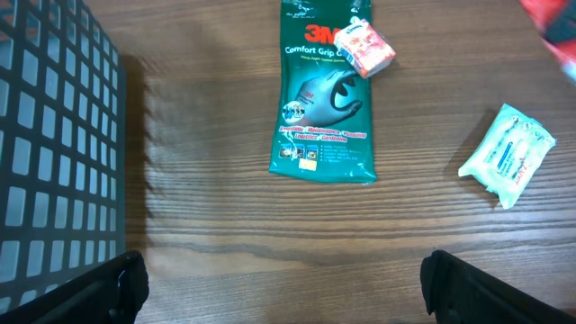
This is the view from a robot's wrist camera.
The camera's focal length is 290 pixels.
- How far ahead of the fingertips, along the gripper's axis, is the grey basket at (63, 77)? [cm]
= 20.0
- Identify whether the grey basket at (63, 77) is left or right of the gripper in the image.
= left
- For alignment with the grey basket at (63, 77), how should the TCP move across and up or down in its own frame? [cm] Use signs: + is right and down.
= -20.6, -2.6
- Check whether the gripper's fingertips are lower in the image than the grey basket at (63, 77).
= yes
